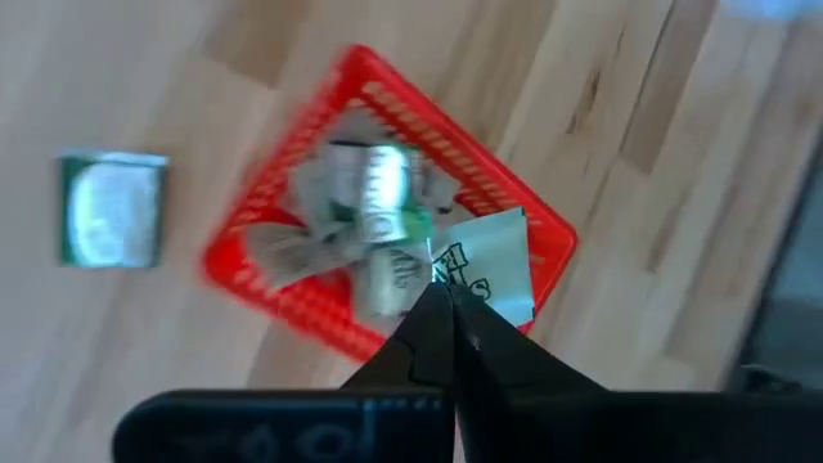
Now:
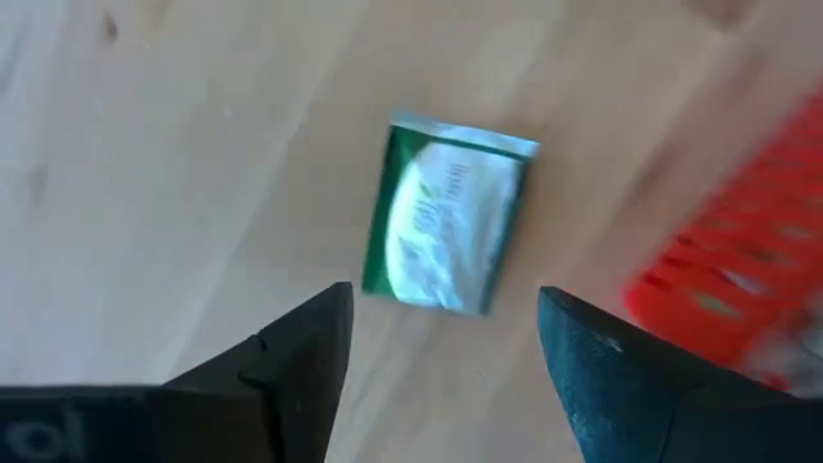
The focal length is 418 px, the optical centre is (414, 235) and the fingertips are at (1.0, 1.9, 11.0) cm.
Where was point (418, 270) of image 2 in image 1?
[99, 243]
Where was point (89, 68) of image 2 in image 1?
out of view
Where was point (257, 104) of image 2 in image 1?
out of view
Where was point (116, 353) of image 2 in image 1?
out of view
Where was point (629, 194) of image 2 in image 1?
[236, 184]
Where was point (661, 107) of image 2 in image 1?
[244, 132]
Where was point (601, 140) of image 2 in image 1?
[210, 154]
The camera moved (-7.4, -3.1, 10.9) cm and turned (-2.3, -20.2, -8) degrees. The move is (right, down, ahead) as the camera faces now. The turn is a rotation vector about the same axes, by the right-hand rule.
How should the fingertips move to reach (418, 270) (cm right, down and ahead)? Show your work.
In image 1: (99, 243)
Lens distortion: small
With the camera's turn undone = (99, 243) rotated by (2.3, 20.2, 8) degrees = (290, 199)
Shift in x = 290 − 418 = -128 px
Pixels from centre = 290 − 414 = -124 px
Depth = (focal length × move right − pixels from centre × move ahead) / shift = (418 × (-7.4) − (-124) × 10.9) / (-128) = (-3093.2 − (-1351.6)) / (-128) = -1741.6 / (-128) = 13.6 cm
Right of the camera = (x − centre x) × depth / focal length = (418 − 414) × 13.6 / 418 = 0.1 cm
Down from the camera = (y − centre y) × depth / focal length = (270 − 235) × 13.6 / 418 = 1.1 cm
From the fingertips = (right, down, depth) − fingertips = (0.1, 1.1, 13.6) − (1.0, 1.9, 11.0) = (-0.9, -0.8, 2.6) cm
Between the fingers? no
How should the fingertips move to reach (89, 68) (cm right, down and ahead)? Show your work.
In image 1: out of view, so can't triangulate
Depth ≈ 11.3 cm
Right of the camera = (x − centre x) × depth / focal length = (89 − 414) × 11.3 / 418 = -8.8 cm
Down from the camera = (y − centre y) × depth / focal length = (68 − 235) × 11.3 / 418 = -4.5 cm
From the fingertips = (right, down, depth) − fingertips = (-8.8, -4.5, 11.3) − (1.0, 1.9, 11.0) = (-9.8, -6.4, 0.3) cm
Between the fingers? no
